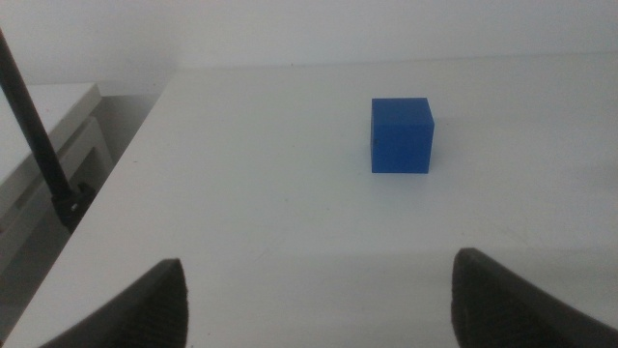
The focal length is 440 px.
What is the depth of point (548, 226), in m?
0.317
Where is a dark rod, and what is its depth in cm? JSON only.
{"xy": [14, 90], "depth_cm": 37.9}
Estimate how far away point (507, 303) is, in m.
0.089
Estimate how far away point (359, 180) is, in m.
0.375
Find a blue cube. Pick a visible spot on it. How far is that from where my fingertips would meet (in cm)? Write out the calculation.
Where the fingertips would meet: pixel (323, 288), depth ≈ 11.9 cm
Blue cube: pixel (402, 120), depth ≈ 35.4 cm
Forward = object depth - fingertip depth = 35.4 - 11.9 = 23.5 cm
Right of the fingertips ≈ 7.2 cm
Down from the fingertips ≈ -7.5 cm
Total distance = √(forward² + right² + down²) = √(23.5² + 7.2² + (-7.5)²) = 25.7 cm
